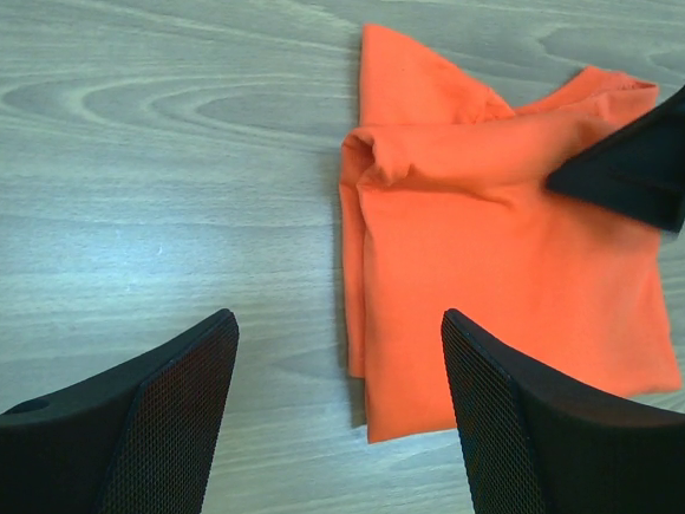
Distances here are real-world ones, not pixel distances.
distance from pixel 279,293 to pixel 578,494 - 218mm
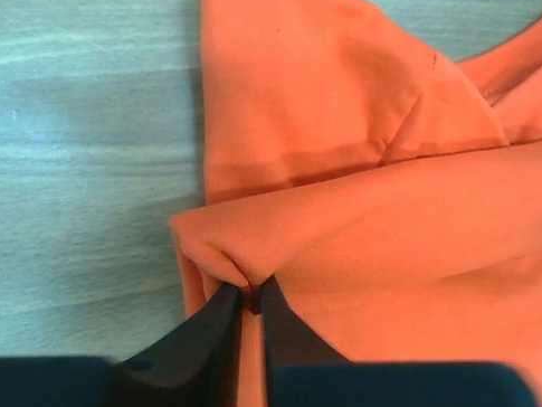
distance from pixel 82,285 to pixel 110,355 - 30mm
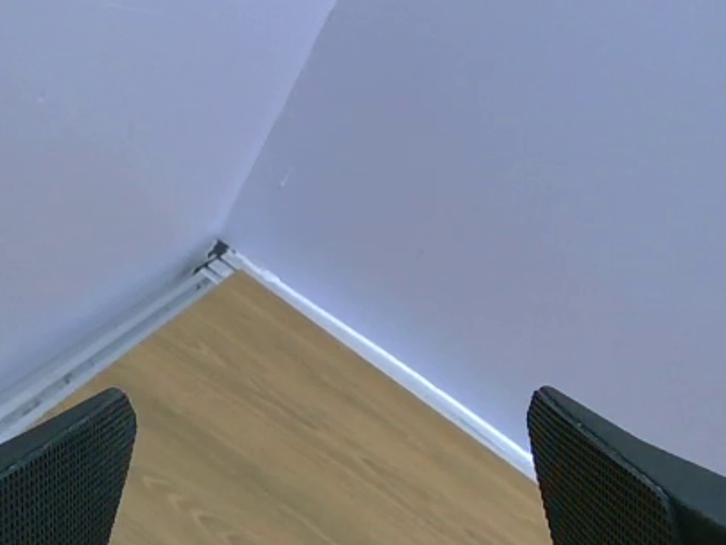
distance from pixel 583,25 to pixel 536,348 - 330mm
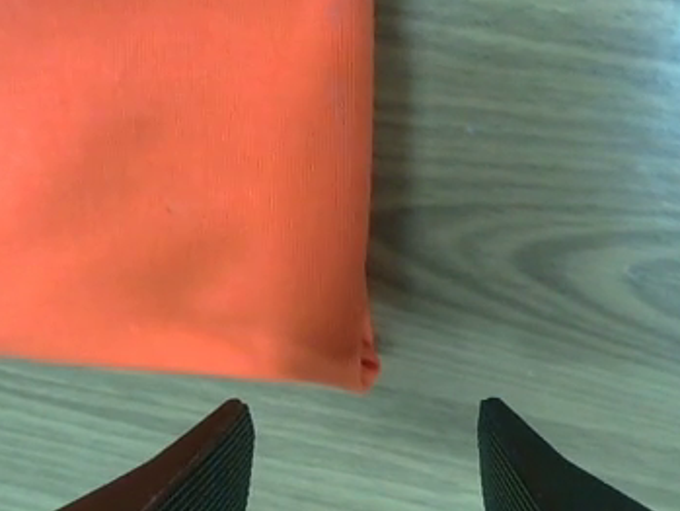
distance from pixel 429,88 to pixel 573,435 - 85mm
